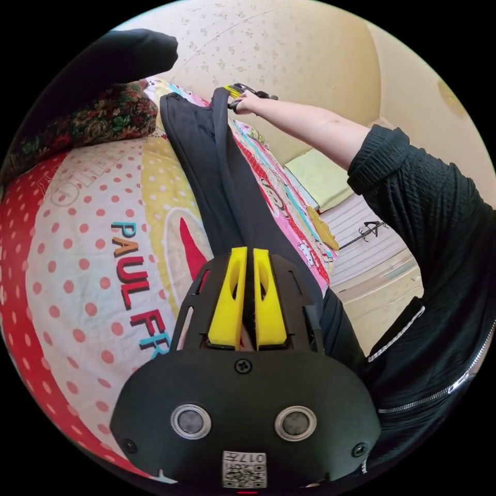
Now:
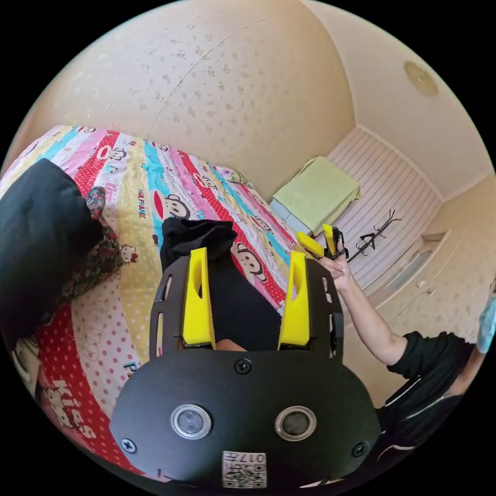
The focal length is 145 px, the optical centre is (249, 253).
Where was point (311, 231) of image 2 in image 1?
[318, 206]
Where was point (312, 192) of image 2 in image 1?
[325, 169]
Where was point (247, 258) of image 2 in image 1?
[271, 193]
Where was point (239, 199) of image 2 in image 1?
[258, 151]
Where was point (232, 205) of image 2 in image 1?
[253, 151]
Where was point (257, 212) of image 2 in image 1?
[274, 168]
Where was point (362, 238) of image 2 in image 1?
[366, 224]
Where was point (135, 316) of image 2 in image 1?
[156, 174]
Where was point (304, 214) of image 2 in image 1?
[313, 188]
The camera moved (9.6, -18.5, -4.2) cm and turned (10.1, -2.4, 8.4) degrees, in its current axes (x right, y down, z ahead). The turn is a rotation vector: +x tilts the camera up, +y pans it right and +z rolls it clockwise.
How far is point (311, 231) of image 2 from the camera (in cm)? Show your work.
In image 1: (318, 206)
Lens distortion: too large to triangulate
Depth by eye ≈ 233.0 cm
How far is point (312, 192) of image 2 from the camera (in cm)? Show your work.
In image 1: (325, 169)
Lens distortion: too large to triangulate
Depth by eye ≈ 225.2 cm
